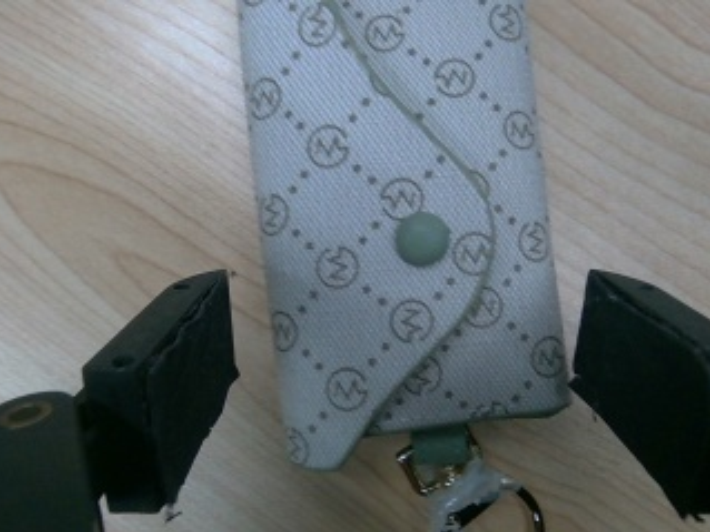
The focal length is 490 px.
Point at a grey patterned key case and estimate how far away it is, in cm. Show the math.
Position in the image: (399, 228)
Opposite edges: (263, 237), (546, 204)
Size in pixels = sqrt((546 - 263)^2 + (237 - 204)^2) = 285 px
Physical size ≈ 6.0 cm
Depth = focal length * physical size / size in pixels = 490 * 6.0 / 285 = 10.3 cm
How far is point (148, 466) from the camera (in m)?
0.065
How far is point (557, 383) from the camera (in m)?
0.100
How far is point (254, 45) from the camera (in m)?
0.100
